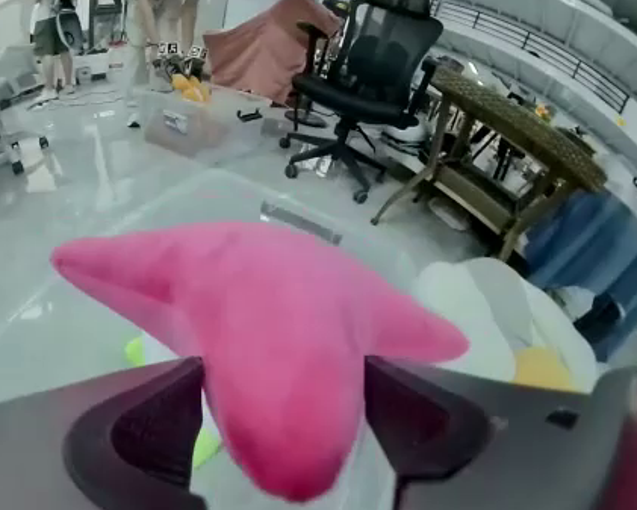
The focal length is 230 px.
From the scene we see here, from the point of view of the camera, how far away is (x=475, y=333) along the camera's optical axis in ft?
1.475

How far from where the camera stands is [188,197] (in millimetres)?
358

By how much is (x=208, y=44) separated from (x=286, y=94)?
1.975 feet

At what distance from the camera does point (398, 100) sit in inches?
43.07

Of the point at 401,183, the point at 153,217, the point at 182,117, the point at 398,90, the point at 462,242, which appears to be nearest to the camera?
the point at 153,217

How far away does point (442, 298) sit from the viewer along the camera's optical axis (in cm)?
47.5

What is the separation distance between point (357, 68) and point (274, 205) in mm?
1172

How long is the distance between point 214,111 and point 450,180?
97.7cm

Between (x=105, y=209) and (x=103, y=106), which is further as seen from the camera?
(x=103, y=106)

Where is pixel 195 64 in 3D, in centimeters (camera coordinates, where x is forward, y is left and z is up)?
(86.4, 61.6, 101.1)

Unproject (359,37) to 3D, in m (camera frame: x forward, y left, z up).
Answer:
(0.966, -0.267, 1.201)

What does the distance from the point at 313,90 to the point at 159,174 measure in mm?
758

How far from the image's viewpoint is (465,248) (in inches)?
46.87

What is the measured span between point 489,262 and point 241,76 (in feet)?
4.889

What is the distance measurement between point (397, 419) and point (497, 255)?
4.844 ft

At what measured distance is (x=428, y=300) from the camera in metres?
0.455

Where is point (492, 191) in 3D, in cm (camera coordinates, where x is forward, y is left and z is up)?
(97.9, -86.3, 29.9)

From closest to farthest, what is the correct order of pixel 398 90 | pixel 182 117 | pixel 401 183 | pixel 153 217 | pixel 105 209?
pixel 153 217 < pixel 105 209 < pixel 182 117 < pixel 398 90 < pixel 401 183

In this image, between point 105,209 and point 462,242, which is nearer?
point 105,209

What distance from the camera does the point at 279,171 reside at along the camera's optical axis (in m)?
1.097

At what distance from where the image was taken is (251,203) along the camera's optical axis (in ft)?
1.393

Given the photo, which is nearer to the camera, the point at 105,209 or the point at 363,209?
the point at 105,209

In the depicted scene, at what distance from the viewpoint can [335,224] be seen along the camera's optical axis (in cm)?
44.5
